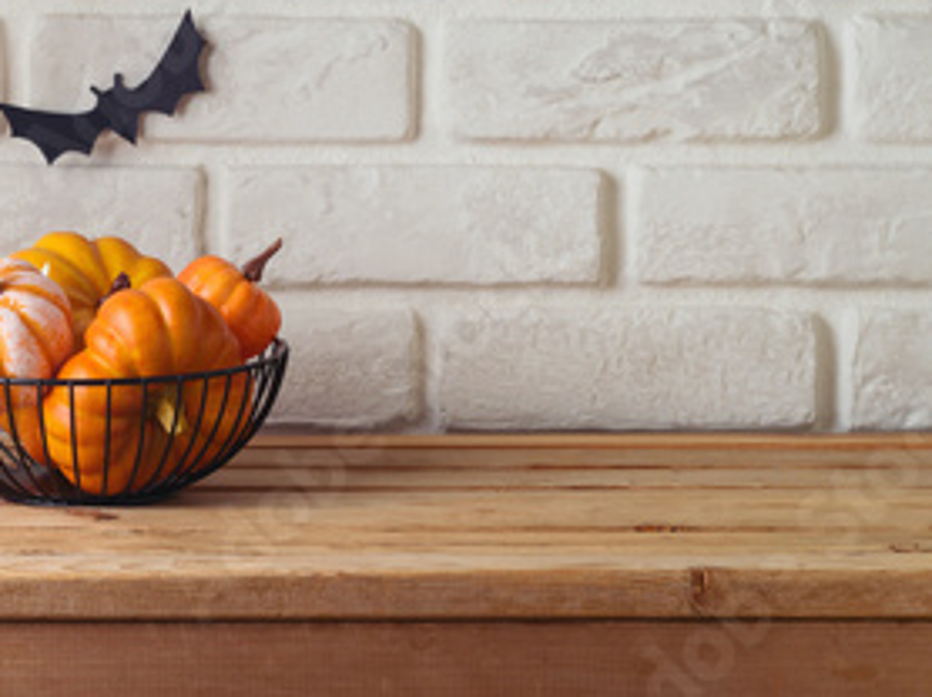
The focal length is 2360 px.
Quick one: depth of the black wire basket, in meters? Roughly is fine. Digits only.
1.4
